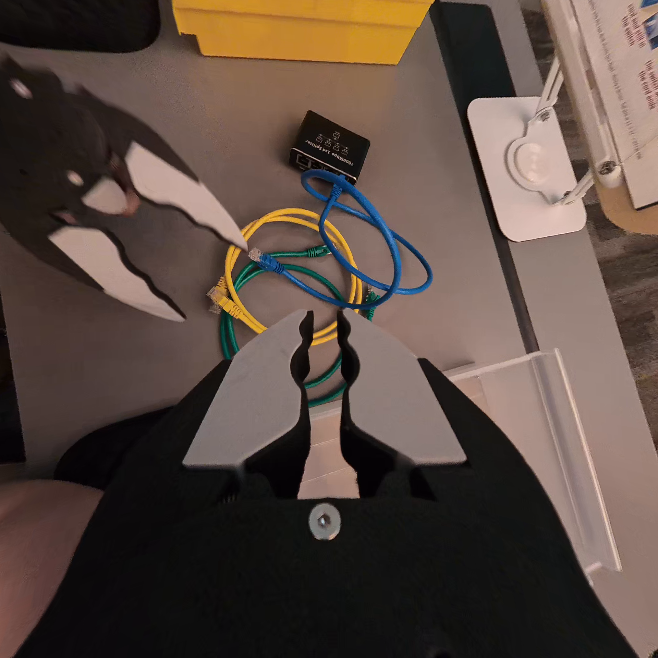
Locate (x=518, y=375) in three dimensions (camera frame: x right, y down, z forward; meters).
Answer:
(0.259, 0.063, 0.378)

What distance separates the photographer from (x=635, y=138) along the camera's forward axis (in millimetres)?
251

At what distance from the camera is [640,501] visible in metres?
0.40

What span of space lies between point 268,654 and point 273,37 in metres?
0.49

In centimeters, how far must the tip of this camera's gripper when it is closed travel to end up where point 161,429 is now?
9.1

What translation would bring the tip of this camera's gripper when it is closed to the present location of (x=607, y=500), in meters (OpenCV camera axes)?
(0.391, 0.246, 0.241)

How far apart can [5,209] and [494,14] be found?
697 millimetres

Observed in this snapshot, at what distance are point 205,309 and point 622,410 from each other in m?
0.60

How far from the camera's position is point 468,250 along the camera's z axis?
0.39 metres

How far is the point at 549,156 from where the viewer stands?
0.43m

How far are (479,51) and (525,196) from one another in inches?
9.61

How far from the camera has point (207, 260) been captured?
311 mm

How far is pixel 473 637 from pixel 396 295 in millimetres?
335

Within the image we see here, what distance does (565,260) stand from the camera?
0.42 meters

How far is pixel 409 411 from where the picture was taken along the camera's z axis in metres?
0.08

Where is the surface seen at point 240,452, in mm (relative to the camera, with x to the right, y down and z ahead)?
(-21, 29, 66)

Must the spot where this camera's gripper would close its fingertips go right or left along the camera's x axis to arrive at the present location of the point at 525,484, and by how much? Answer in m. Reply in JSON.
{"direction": "right", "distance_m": 0.044}

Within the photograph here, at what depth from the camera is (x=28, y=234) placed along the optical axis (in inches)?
6.61

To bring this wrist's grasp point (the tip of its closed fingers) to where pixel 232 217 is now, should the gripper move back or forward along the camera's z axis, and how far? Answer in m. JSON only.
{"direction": "forward", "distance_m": 0.177}

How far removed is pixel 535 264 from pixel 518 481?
457mm

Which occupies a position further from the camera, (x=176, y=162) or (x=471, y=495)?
(x=176, y=162)

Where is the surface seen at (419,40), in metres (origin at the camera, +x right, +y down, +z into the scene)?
(0.135, -0.428, 0.410)

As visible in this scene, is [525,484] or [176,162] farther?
[176,162]

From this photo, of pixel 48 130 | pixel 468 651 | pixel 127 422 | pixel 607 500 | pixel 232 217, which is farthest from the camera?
pixel 607 500

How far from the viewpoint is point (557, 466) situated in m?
0.29

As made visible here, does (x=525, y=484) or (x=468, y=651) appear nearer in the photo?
(x=468, y=651)

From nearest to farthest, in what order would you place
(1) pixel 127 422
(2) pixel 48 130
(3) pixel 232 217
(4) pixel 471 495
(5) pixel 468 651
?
1. (5) pixel 468 651
2. (4) pixel 471 495
3. (2) pixel 48 130
4. (1) pixel 127 422
5. (3) pixel 232 217
